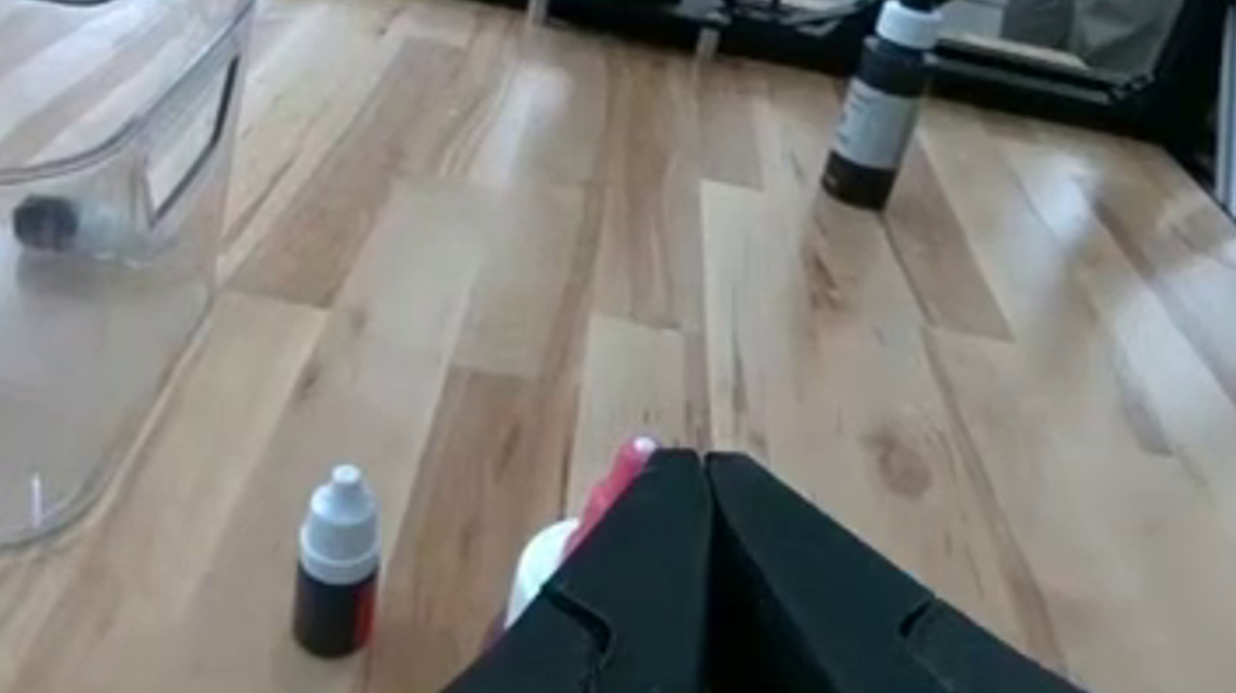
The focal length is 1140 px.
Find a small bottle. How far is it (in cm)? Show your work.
Pixel: (898, 54)
Edge pixels: (853, 205), (910, 7)
Apparent size = sqrt((910 - 853)^2 + (205 - 7)^2) = 206 px
True size: about 9.7 cm
Distance = focal length * true size / apparent size = 1140 * 9.7 / 206 = 53.7 cm
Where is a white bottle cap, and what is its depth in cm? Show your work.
Pixel: (344, 512)
Edge pixels: (337, 467), (337, 582)
Apparent size = 582 - 467 = 115 px
True size: about 2.7 cm
Distance = focal length * true size / apparent size = 1140 * 2.7 / 115 = 26.8 cm
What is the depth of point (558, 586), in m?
0.075
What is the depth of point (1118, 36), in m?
0.784
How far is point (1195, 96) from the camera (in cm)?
72.9
